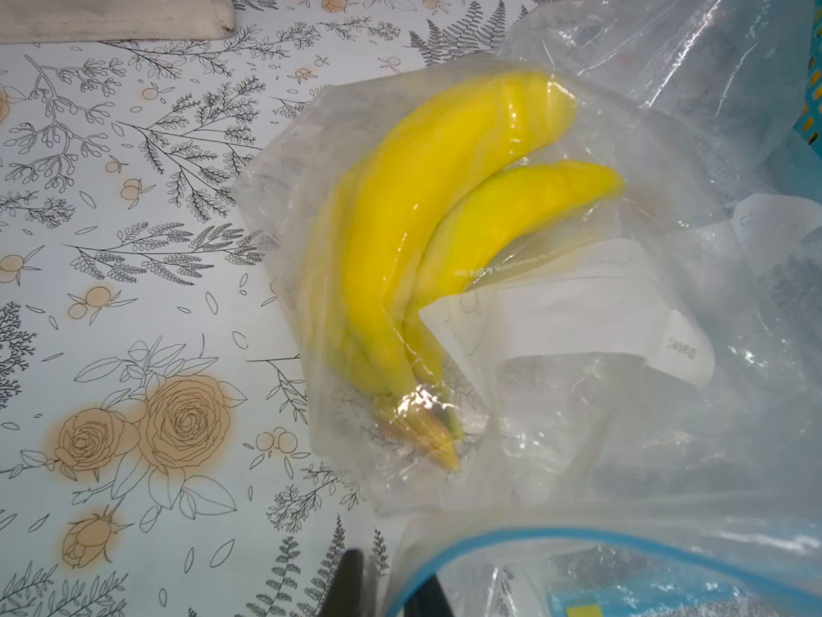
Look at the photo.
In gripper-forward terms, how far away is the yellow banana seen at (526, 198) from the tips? 118 millimeters
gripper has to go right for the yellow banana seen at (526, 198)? yes
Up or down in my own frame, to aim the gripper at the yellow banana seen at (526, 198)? up
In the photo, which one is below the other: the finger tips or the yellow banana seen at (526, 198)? the finger tips
